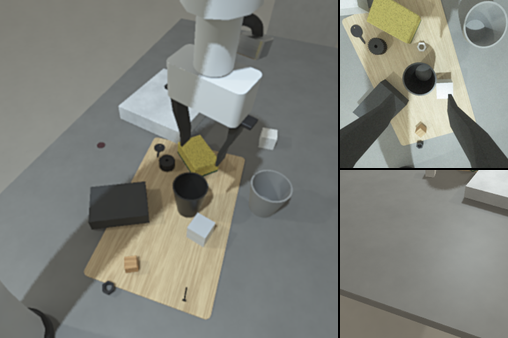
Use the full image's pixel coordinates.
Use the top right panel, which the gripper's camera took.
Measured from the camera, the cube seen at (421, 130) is 35 centimeters away.
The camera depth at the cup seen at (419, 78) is 33 centimeters.
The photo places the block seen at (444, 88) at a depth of 29 centimeters.
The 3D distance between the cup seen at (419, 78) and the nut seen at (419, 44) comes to 8 centimeters.
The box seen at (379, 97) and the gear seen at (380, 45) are 12 centimeters apart.
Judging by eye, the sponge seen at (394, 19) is 27 centimeters from the camera.
